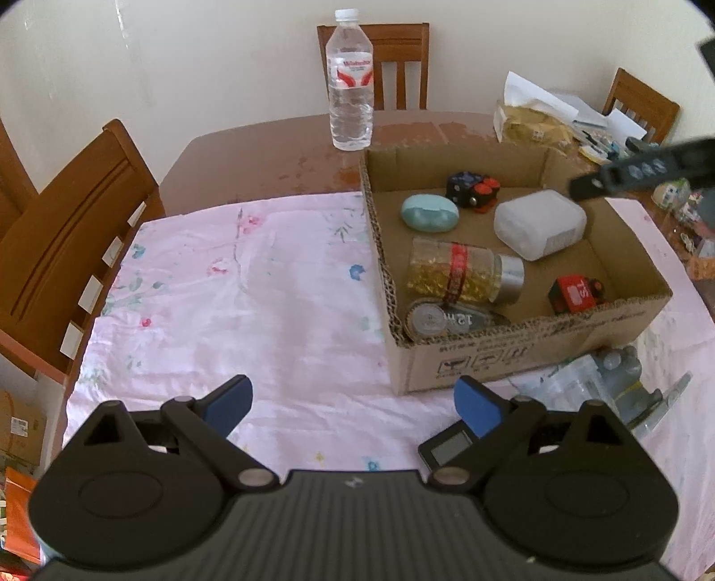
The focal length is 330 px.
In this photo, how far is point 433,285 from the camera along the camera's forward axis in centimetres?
24.7

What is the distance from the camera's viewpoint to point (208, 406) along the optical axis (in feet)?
0.327

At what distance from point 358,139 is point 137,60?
1.145m

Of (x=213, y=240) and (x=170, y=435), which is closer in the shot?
(x=170, y=435)

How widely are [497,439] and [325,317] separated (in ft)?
0.724

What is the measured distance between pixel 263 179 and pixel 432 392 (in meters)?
0.361

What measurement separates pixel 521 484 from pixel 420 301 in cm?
21.1

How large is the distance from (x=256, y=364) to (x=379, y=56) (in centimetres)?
112.3

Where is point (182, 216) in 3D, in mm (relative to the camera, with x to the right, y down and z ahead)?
(-224, -110, 385)

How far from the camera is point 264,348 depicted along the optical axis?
0.869 feet

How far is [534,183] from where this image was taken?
0.374 m

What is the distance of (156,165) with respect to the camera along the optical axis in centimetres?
121.1

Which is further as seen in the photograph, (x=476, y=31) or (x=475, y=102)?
(x=475, y=102)

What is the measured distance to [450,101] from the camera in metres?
1.110

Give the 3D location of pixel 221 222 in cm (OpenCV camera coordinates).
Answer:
(-15.8, -9.4, 37.0)

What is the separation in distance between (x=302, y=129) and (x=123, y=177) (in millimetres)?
322

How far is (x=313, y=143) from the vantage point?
49.3 centimetres

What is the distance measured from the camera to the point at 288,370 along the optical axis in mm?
253

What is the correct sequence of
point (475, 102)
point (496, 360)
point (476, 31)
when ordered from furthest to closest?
point (475, 102) > point (476, 31) > point (496, 360)

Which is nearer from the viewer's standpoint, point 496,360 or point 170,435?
point 170,435

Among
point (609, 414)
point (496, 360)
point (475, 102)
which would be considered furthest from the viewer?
point (475, 102)

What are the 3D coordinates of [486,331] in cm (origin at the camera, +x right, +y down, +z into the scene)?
(7.7, 1.8, 18.1)

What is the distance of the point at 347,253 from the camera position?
328 millimetres
